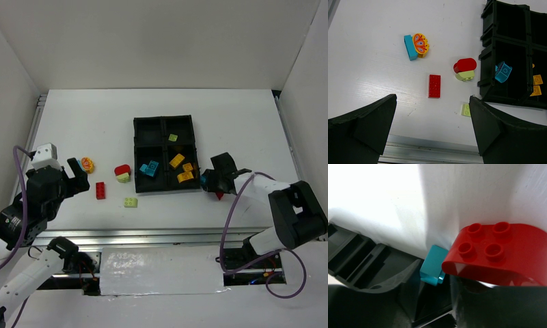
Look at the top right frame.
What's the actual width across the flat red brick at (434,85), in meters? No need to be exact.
roughly 0.03 meters
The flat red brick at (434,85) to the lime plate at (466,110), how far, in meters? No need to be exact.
roughly 0.11 meters
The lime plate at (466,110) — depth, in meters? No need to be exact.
roughly 0.38 meters
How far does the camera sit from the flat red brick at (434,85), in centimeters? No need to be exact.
roughly 37 centimeters
